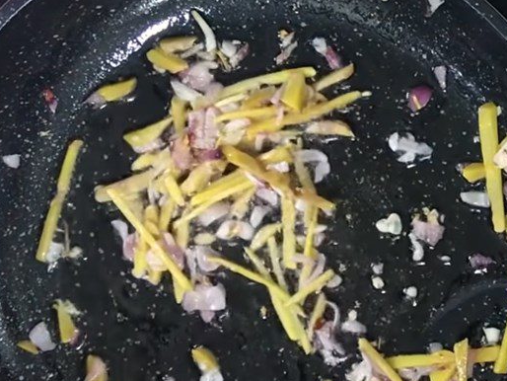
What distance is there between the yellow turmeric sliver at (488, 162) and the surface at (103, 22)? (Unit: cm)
18.8 cm
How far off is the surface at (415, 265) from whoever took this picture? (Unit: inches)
21.8 in
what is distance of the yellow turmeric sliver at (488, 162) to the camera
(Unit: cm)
54.5 cm
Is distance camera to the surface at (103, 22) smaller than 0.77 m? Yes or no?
yes
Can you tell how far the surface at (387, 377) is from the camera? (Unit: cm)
55.7 cm
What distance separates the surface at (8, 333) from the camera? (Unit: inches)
22.3 in
